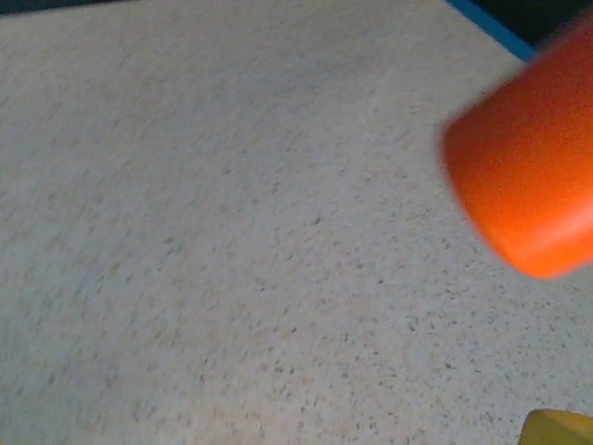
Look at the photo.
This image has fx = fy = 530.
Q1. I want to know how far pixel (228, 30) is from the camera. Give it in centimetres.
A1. 49.8

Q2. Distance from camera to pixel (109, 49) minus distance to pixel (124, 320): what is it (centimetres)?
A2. 14.4

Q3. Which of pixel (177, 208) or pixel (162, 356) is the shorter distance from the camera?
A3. pixel (162, 356)

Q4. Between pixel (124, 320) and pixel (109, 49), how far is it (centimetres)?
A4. 25.2

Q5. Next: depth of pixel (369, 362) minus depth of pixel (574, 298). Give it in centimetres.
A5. -9.2

